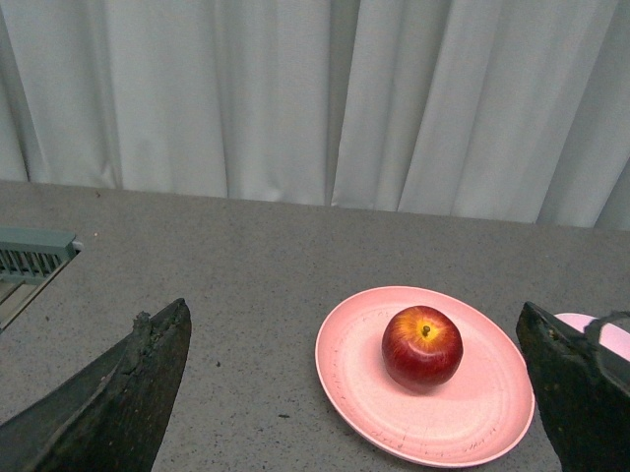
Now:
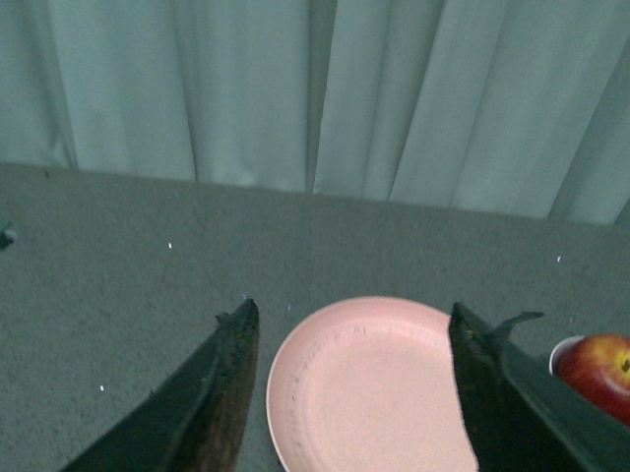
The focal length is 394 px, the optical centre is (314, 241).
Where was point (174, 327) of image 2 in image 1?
[229, 315]
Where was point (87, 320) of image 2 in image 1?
[155, 310]
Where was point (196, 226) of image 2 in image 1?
[234, 235]
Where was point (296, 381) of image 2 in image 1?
[336, 351]
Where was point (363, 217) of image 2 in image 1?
[377, 225]
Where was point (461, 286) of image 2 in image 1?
[464, 279]
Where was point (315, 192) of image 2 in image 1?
[333, 204]
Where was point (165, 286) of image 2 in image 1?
[216, 283]
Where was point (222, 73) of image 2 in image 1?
[255, 105]
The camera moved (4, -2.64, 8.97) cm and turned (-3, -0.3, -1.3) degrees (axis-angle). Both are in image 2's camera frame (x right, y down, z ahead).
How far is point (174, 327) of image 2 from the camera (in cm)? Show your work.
In image 1: (229, 315)
Lens distortion: small
Corrected for the turn = (229, 315) rotated by (3, 0.3, 1.3) degrees = (230, 292)
Shift in x = 230 - 174 = 56 px
Pixels from centre = 230 - 314 = -84 px
Depth = (focal length * move right - pixels from centre * move ahead) / shift = (394 * 4 - (-84) * 8.97) / 56 = (1576 - (-753.48)) / 56 = 2329.48 / 56 = 41.6 cm
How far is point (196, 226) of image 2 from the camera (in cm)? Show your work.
In image 1: (234, 235)
Lens distortion: small
Corrected for the turn = (234, 235) rotated by (3, 0.3, 1.3) degrees = (236, 213)
Shift in x = 236 - 196 = 40 px
Pixels from centre = 236 - 314 = -78 px
Depth = (focal length * move right - pixels from centre * move ahead) / shift = (394 * 4 - (-78) * 8.97) / 40 = (1576 - (-699.66)) / 40 = 2275.66 / 40 = 56.9 cm
